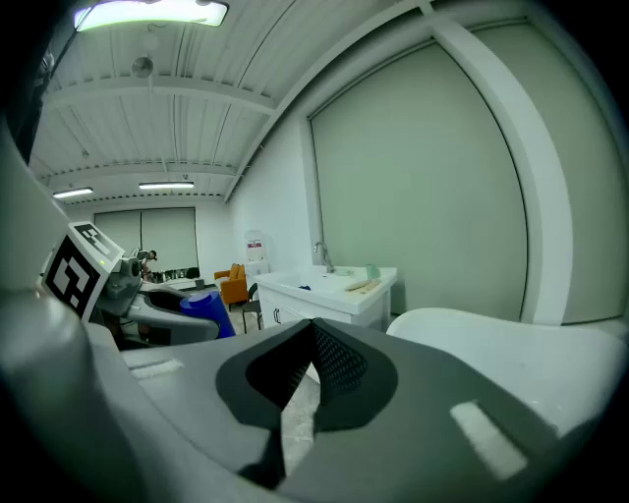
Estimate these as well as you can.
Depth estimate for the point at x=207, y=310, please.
5.5 inches
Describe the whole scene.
A gripper with dark, textured fingers fills the foreground of a bright room with white walls and a ribbed ceiling. A white sink cabinet stands near large covered windows, with a smooth white tub-like basin to the right. Farther back are an orange chair, a blue object and another device carrying black-and-white markers.
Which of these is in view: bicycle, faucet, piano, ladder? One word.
Faucet
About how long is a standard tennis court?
A standard tennis court is about 23.8 metres (78 feet) long.
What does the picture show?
A fisheye view past a dark gripper shows a white sink cabinet with a faucet in a large white room.
